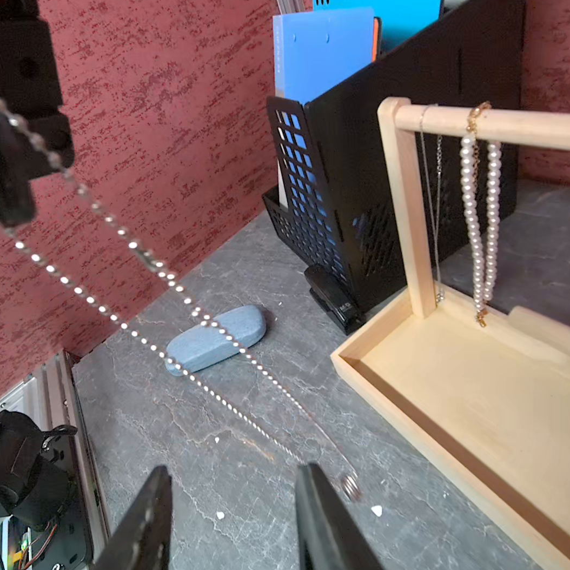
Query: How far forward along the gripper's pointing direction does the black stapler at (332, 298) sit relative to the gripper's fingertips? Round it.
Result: 35cm
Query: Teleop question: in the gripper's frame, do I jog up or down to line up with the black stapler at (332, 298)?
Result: down
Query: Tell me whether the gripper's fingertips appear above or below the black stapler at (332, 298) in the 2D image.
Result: below
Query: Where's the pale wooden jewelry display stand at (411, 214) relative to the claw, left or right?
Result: right
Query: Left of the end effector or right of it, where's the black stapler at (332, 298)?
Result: right
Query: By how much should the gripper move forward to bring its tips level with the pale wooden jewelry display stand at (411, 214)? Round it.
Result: 28cm
